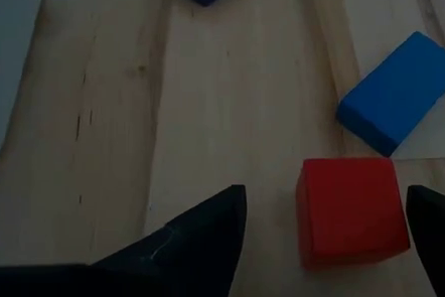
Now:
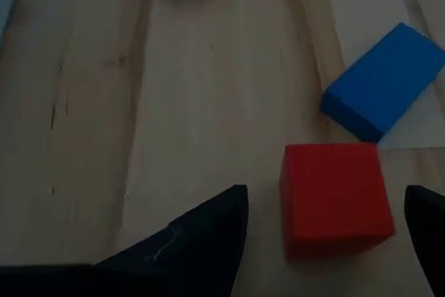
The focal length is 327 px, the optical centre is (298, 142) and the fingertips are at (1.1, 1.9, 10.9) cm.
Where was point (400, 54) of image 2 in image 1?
[415, 65]
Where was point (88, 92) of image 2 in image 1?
[110, 101]
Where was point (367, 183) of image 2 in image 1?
[385, 198]
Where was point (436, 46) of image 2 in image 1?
out of view
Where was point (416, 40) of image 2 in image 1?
[431, 50]
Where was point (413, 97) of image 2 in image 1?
[427, 107]
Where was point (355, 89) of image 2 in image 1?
[371, 100]
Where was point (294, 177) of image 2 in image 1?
[313, 191]
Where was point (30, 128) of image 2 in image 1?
[58, 136]
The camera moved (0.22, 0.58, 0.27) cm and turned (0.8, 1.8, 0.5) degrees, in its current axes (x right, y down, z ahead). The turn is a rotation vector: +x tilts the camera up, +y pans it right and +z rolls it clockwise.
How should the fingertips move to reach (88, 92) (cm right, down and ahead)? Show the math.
Match in image 1: (110, 101)
Lens distortion: small
Corrected for the turn = (110, 101) rotated by (-0.8, -1.8, -0.5) degrees = (96, 107)
Disparity in y = 107 - 92 = 15 px
Pixels from centre = 107 - 142 = -35 px
Depth = (focal length * move down - pixels from centre * move ahead) / disparity = (327 * 0.58 - (-35) * 0.27) / 15 = (189.66 - (-9.45)) / 15 = 199.11 / 15 = 13.3 cm
Right of the camera = (x - centre x) * depth / focal length = (88 - 298) * 13.3 / 327 = -8.5 cm
Down from the camera = (y - centre y) * depth / focal length = (92 - 142) * 13.3 / 327 = -2.0 cm
Offset = (right, down, depth) - fingertips = (-8.5, -2.0, 13.3) - (1.1, 1.9, 10.9) = (-9.6, -3.9, 2.4) cm
Is that point where the fingertips would close? no
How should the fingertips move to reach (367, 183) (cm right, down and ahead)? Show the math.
Match in image 1: (385, 198)
Lens distortion: small
Corrected for the turn = (385, 198) rotated by (-0.8, -1.8, -0.5) degrees = (375, 202)
Disparity in y = 202 - 183 = 19 px
Pixels from centre = 202 - 142 = 60 px
Depth = (focal length * move down - pixels from centre * move ahead) / disparity = (327 * 0.58 - 60 * 0.27) / 19 = (189.66 - 16.2) / 19 = 173.46 / 19 = 9.1 cm
Right of the camera = (x - centre x) * depth / focal length = (367 - 298) * 9.1 / 327 = 1.9 cm
Down from the camera = (y - centre y) * depth / focal length = (183 - 142) * 9.1 / 327 = 1.1 cm
Offset = (right, down, depth) - fingertips = (1.9, 1.1, 9.1) - (1.1, 1.9, 10.9) = (0.8, -0.8, -1.8) cm
Is that point where the fingertips would close? maybe
